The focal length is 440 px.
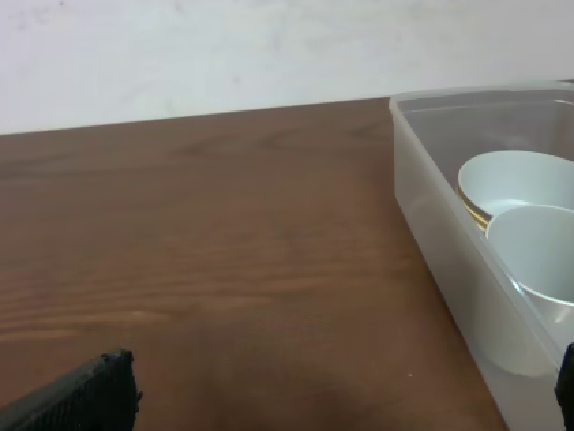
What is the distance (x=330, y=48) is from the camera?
56.4cm

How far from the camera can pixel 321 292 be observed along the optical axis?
0.334 meters

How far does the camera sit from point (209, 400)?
272 mm

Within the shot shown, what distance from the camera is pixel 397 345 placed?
29.0 cm

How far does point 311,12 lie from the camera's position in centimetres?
53.7

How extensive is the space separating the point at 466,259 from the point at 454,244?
0.060 feet

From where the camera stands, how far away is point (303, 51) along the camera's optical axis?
0.564 meters

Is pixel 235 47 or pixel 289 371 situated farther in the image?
pixel 235 47

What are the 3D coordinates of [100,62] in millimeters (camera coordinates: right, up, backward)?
(-219, 182, -551)

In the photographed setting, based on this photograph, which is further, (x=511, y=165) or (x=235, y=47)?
(x=235, y=47)

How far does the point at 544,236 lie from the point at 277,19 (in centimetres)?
41.4

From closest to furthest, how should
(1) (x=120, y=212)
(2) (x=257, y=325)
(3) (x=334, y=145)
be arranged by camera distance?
(2) (x=257, y=325), (1) (x=120, y=212), (3) (x=334, y=145)

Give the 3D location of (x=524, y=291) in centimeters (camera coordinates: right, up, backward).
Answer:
(11.2, -3.6, -19.6)

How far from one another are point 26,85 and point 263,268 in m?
0.402

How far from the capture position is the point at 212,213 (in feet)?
1.393

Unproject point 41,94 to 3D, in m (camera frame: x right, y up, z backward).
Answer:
(-0.293, 0.146, -0.567)

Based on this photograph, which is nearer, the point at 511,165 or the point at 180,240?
the point at 511,165

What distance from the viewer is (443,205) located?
0.262m

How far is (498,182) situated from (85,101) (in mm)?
493

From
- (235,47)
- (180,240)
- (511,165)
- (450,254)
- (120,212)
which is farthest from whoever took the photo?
(235,47)

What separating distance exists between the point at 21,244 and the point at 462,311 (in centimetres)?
36.8

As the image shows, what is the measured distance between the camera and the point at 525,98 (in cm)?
37.3

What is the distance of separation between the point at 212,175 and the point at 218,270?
0.482 ft
